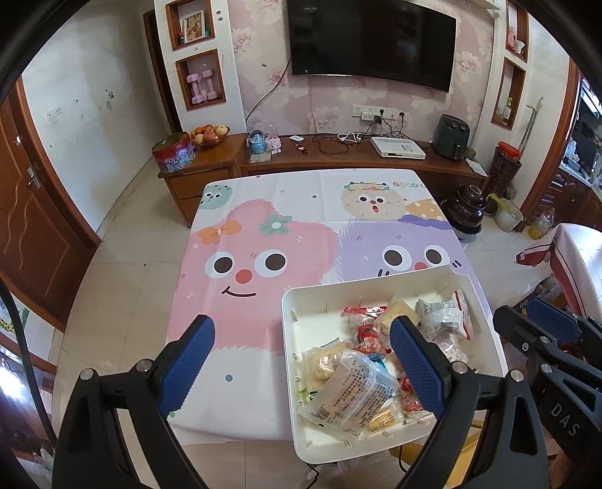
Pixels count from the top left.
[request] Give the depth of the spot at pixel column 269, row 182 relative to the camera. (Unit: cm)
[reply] 64.4
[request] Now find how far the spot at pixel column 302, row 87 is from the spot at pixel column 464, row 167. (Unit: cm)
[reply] 124.3
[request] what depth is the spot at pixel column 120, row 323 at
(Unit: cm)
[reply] 106.9
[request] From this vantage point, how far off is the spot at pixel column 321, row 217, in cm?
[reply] 54.2
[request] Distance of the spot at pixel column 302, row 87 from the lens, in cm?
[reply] 122.2
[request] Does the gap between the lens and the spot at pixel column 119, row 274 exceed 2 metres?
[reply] Nope.
